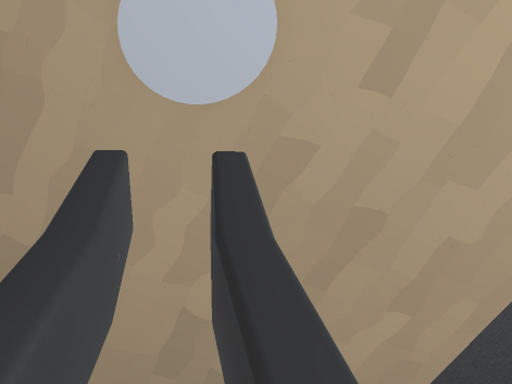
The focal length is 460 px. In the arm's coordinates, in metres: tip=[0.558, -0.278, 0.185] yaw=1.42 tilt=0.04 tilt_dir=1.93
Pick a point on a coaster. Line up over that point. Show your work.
Coaster: pixel (197, 22)
Going straight down, the gripper lands at: (180, 6)
Error right in the picture ~ 0.011 m
Error up in the picture ~ -0.010 m
Picture right, in the arm's axes = (cos(yaw), sin(yaw)) = (cos(1.42), sin(1.42)) = (0.150, 0.989)
Picture up, in the arm's axes = (-sin(yaw), cos(yaw)) = (-0.989, 0.150)
Move = error right * picture right + error up * picture up = 0.011 * (0.150, 0.989) + (-0.010) * (-0.989, 0.150) = (0.012, 0.009) m
New position = tip + move = (0.558, -0.278) + (0.012, 0.009) = (0.570, -0.269) m
Length of the move = sqrt(0.012**2 + 0.009**2) = 0.015 m
Lined up already (within 0.02 m)? 0.015 < 0.02, so yes
